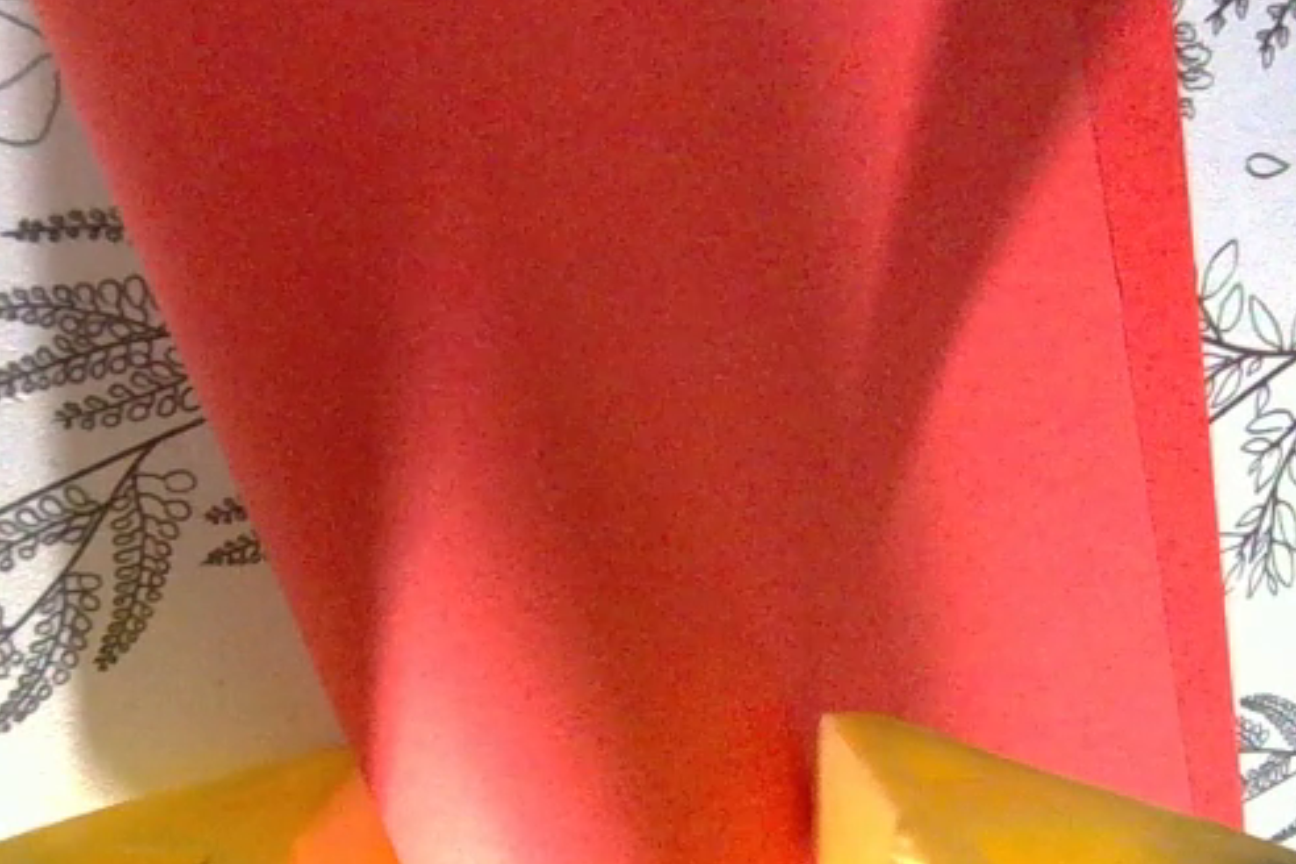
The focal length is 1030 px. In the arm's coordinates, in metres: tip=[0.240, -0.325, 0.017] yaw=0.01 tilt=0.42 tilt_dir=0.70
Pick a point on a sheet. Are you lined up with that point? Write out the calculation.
Sheet: pixel (644, 238)
Where the gripper would land: (591, 767)
Gap right in the picture ~ 0.004 m
Gap up in the picture ~ 0.048 m
Picture right, in the arm's axes = (cos(yaw), sin(yaw)) = (cos(0.01), sin(0.01)) = (1.000, 0.010)
Picture up, in the arm's axes = (-sin(yaw), cos(yaw)) = (-0.010, 1.000)
Move = gap right * picture right + gap up * picture up = 0.004 * (1.000, 0.010) + 0.048 * (-0.010, 1.000) = (0.004, 0.048) m
Goal = tip + move = (0.240, -0.325) + (0.004, 0.048) = (0.244, -0.277) m
Length of the move = sqrt(0.004**2 + 0.048**2) = 0.048 m
Lined up (within 0.02 m)? 0.048 >= 0.02, so no
